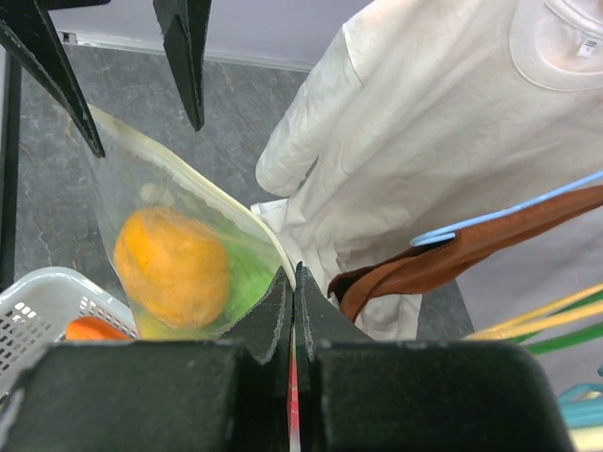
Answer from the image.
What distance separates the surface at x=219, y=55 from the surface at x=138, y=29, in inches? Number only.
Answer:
5.9
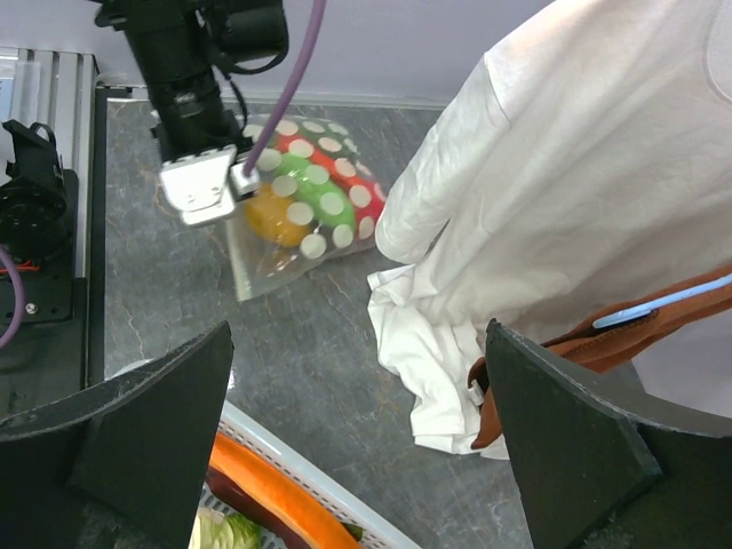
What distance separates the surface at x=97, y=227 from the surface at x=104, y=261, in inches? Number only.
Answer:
1.9
